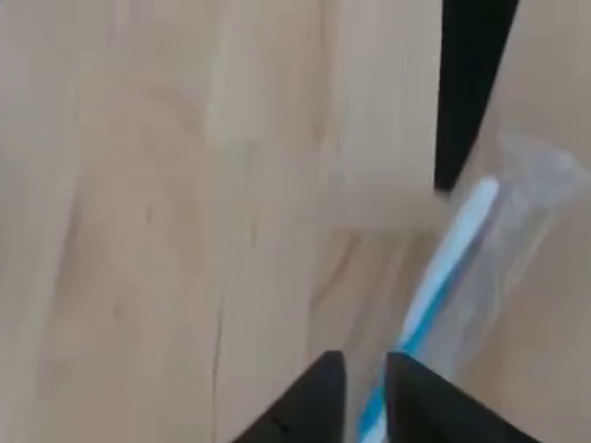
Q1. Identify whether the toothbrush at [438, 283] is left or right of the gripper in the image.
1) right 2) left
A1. 1)

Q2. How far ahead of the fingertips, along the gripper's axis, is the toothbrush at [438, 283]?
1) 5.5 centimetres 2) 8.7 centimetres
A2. 1)

